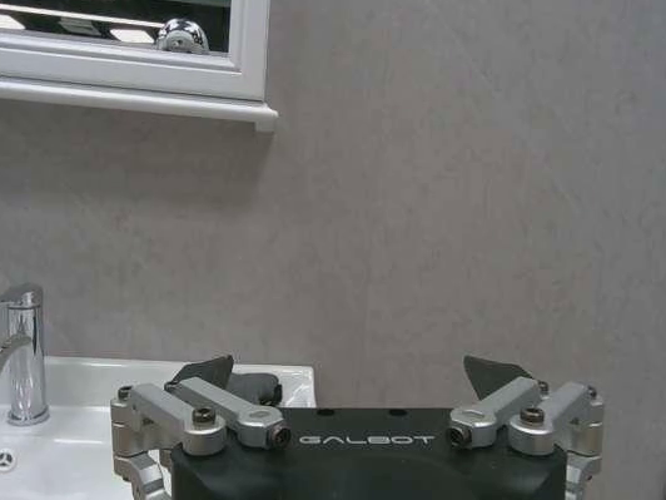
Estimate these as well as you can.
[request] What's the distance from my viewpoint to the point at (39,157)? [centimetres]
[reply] 68.9 cm
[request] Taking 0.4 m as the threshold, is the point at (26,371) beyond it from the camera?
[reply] yes
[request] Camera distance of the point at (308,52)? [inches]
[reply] 28.5 in
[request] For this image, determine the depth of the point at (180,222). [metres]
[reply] 0.728 m
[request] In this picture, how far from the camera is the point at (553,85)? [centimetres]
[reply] 77.4 cm
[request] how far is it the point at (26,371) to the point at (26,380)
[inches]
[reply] 0.5 in
